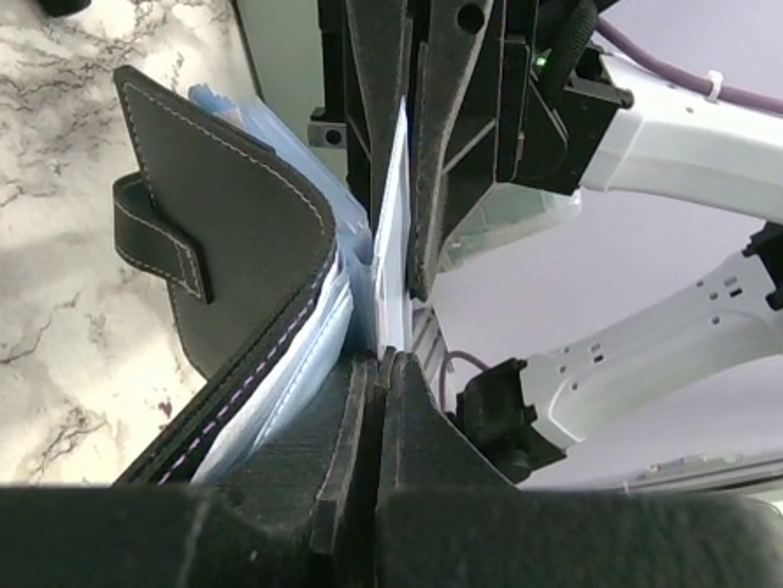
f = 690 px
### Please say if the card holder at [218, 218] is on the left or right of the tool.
Confirmed: left.

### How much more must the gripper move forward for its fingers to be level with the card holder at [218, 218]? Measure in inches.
The card holder at [218, 218] is 1.1 in ahead.

